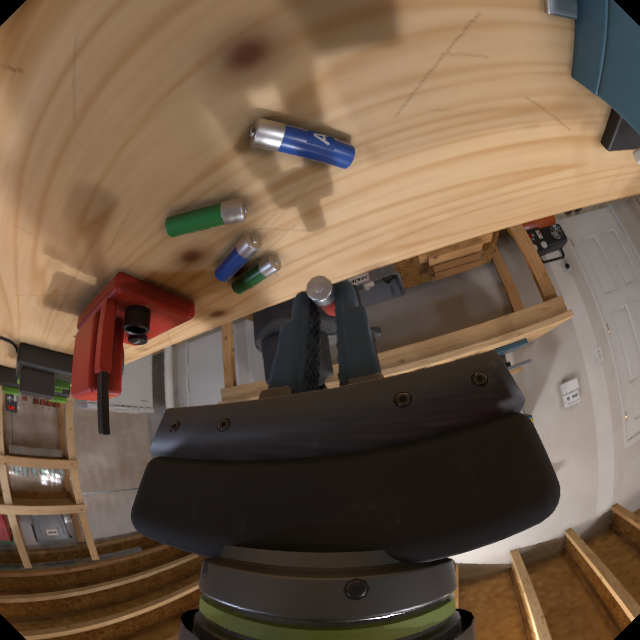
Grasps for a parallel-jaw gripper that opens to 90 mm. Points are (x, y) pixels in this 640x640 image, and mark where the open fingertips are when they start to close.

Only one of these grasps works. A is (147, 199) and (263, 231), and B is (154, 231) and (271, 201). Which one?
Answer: B

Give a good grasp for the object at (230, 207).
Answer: [[197, 192], [215, 229]]

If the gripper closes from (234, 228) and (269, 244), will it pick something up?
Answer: Yes

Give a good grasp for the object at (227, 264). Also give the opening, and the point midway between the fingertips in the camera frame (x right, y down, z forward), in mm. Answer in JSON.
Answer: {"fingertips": [[211, 273], [268, 233]], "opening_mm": 65, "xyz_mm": [-62, -48, 183]}

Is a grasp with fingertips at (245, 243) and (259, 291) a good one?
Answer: No

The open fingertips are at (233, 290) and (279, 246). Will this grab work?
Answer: Yes

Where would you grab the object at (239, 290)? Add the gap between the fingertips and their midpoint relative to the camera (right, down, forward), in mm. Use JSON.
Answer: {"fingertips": [[228, 286], [284, 251]], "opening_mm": 68, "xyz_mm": [-54, -40, 207]}

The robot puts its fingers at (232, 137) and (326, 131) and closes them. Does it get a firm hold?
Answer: No

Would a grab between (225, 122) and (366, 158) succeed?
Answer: Yes

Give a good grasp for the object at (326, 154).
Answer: [[288, 164], [319, 107]]

